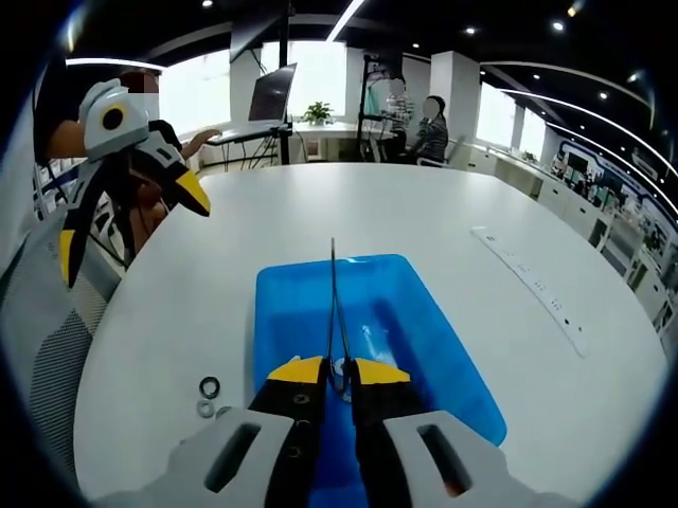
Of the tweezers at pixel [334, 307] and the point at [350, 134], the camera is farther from the point at [350, 134].
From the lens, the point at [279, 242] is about twenty-nine centimetres away.
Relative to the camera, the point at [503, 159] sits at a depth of two hundred six centimetres.
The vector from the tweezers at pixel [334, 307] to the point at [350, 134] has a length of two hundred nine centimetres.
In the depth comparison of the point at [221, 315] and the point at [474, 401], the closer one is the point at [474, 401].
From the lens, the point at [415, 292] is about sixteen centimetres away.
